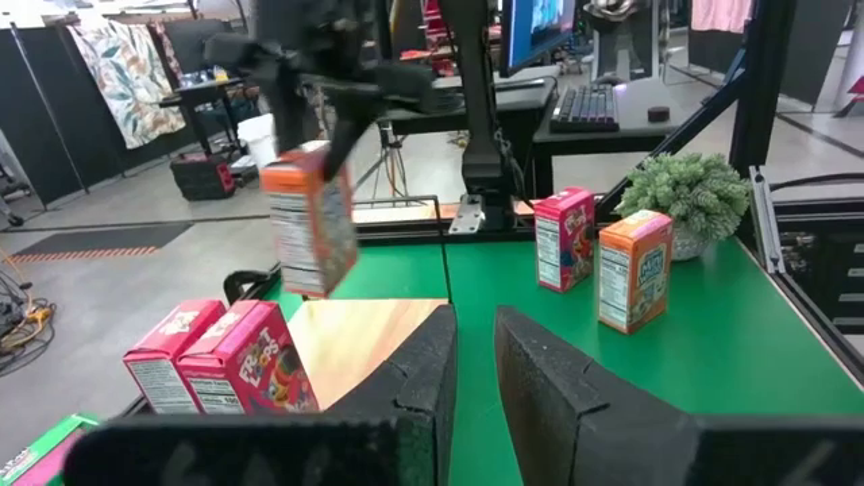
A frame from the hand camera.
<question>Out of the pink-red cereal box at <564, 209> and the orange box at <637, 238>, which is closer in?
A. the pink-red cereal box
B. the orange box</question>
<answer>B.</answer>
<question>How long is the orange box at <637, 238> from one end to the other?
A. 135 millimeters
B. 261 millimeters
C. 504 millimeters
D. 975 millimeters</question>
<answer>A.</answer>
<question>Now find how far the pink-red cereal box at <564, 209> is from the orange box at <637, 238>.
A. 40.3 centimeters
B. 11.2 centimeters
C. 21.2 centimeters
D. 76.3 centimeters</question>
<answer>B.</answer>
